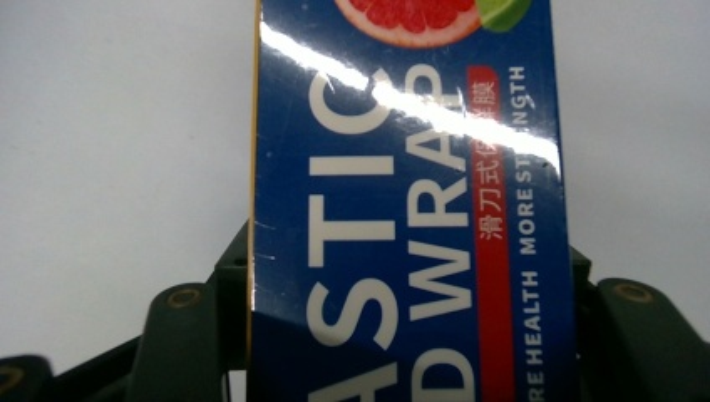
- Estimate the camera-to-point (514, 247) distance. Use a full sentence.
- In this image, the depth of point (514, 247) is roughly 6.3 centimeters.
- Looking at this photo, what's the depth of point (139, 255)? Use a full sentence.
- Point (139, 255) lies at roughly 12.1 centimeters from the camera.
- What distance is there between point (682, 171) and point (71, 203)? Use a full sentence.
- As the crow flies, point (682, 171) to point (71, 203) is 20.9 centimeters.
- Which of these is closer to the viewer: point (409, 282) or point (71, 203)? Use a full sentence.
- Of point (409, 282) and point (71, 203), the shallower in depth is point (409, 282).
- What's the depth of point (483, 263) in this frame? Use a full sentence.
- Looking through the camera, point (483, 263) is about 6.3 centimeters away.
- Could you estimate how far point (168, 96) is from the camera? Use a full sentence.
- The camera is separated from point (168, 96) by 12.9 centimeters.
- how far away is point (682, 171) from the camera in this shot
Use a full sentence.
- Measured from the camera, point (682, 171) is 12.3 centimeters away.
